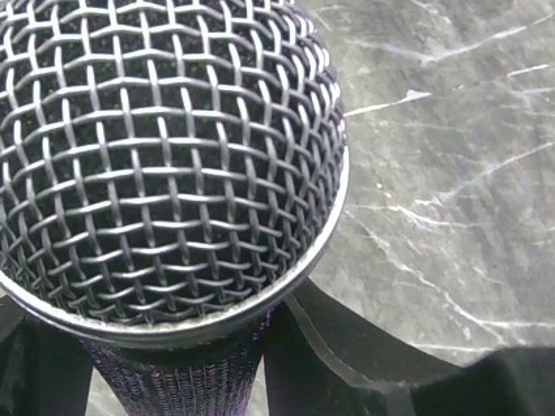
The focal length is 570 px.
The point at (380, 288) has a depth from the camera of 18.2 inches.
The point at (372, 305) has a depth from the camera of 18.1 inches.
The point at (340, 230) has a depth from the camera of 18.7 inches.
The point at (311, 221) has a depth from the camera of 3.0 inches.
